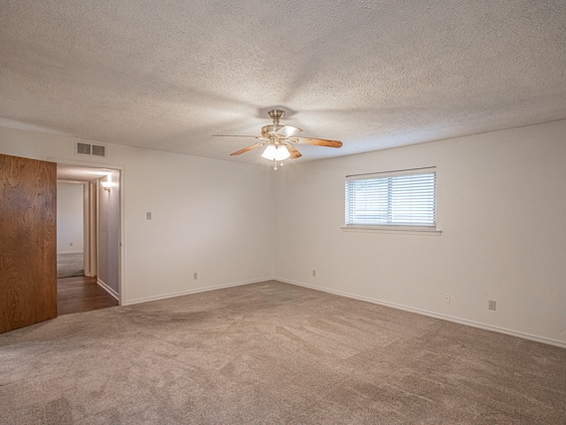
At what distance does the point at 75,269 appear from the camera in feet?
25.6

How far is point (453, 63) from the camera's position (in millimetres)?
2171

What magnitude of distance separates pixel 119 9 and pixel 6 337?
3602mm

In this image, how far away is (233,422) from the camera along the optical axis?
80.5 inches

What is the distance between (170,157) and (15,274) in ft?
8.18

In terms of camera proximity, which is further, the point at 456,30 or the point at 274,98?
the point at 274,98

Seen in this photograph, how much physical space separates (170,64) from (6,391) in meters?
2.63

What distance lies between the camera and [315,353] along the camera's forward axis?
3.06m

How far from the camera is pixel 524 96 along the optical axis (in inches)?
106

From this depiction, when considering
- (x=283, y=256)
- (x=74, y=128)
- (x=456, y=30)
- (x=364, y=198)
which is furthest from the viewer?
(x=283, y=256)

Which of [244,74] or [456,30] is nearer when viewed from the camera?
[456,30]

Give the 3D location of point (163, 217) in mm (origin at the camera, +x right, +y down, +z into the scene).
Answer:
(-1872, 77, 5097)

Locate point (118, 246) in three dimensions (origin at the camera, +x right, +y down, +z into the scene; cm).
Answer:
(-242, 50, 479)

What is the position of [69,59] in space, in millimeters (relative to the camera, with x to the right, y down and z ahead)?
(-1407, -1008, 2136)

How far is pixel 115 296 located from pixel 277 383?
3.77 meters

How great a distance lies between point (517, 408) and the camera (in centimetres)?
223

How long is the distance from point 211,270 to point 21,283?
261 cm

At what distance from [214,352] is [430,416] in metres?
1.85

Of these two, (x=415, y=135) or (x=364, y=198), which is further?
(x=364, y=198)

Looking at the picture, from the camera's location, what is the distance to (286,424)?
2.03m

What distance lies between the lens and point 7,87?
8.48 feet

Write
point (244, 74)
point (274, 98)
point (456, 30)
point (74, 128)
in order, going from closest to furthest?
1. point (456, 30)
2. point (244, 74)
3. point (274, 98)
4. point (74, 128)

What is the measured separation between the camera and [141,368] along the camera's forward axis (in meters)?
2.73
